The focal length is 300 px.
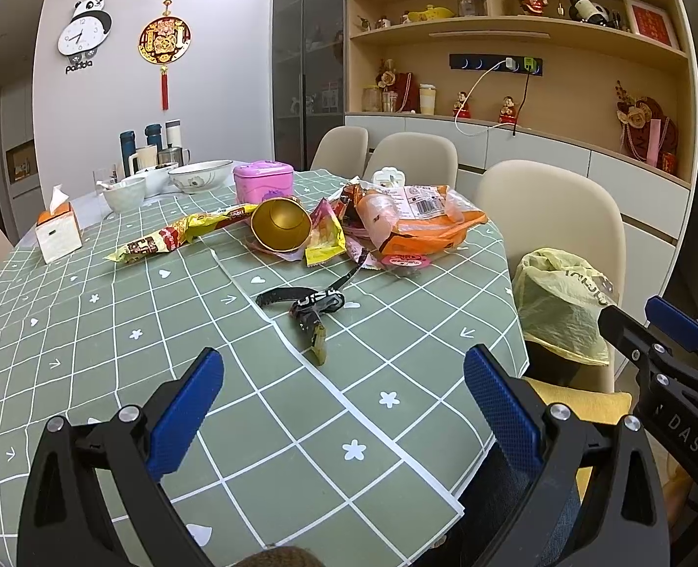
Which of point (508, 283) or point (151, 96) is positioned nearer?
point (508, 283)

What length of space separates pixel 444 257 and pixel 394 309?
0.430 ft

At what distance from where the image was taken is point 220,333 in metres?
0.237

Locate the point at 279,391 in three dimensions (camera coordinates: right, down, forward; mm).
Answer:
(-46, 74, 190)

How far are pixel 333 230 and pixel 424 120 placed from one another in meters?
1.094

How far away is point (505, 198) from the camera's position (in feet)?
1.784

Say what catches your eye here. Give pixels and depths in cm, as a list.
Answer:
- black wrapper [308, 305]: 25.1 cm
- orange plastic bag [414, 223]: 36.2 cm
- green checked tablecloth [98, 338]: 21.1 cm
- pink tin [262, 182]: 39.9 cm
- tipped gold paper cup [280, 225]: 36.7 cm
- yellow bag [559, 299]: 38.8 cm

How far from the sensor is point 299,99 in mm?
1736

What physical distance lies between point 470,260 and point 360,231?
14.5cm

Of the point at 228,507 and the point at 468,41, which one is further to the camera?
the point at 468,41

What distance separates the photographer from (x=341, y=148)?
143.4cm

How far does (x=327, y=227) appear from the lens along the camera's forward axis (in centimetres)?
36.5

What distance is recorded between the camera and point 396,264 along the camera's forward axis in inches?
12.35

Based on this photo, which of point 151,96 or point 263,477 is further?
point 151,96

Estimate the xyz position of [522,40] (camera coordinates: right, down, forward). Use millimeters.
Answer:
(785, -1063, 831)

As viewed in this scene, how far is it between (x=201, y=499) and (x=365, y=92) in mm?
1826

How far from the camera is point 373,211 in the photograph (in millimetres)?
334

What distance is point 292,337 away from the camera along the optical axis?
0.237m
